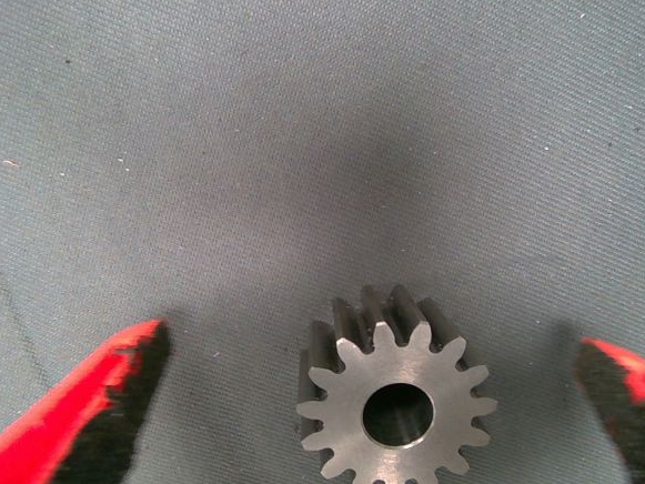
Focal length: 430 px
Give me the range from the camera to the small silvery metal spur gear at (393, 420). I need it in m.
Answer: I'd say 0.093 m.
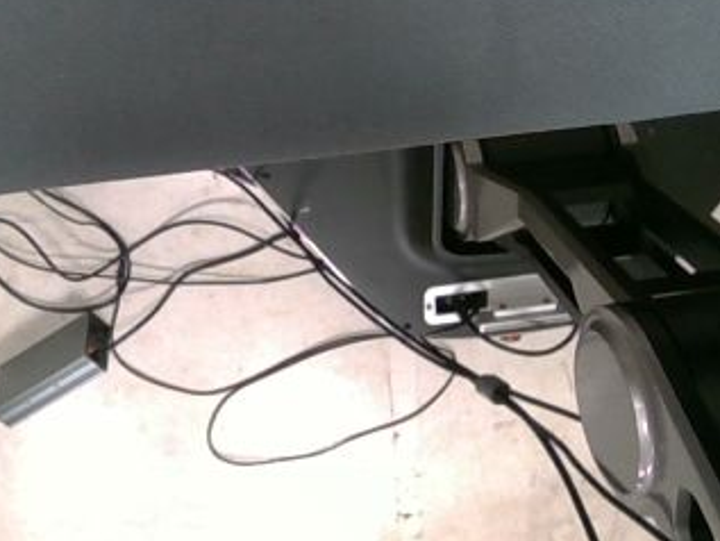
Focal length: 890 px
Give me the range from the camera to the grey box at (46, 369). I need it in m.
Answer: I'd say 1.329 m.
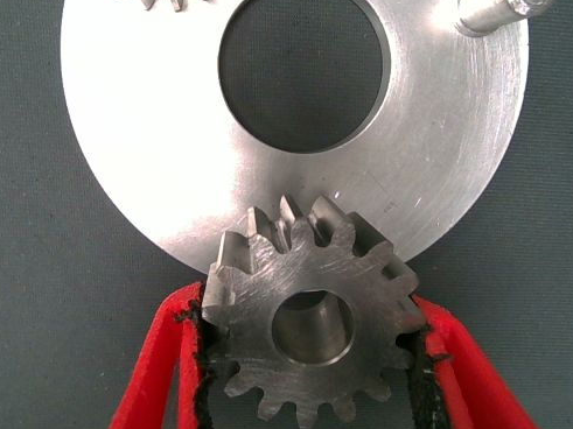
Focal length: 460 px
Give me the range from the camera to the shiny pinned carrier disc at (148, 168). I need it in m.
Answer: I'd say 0.129 m.
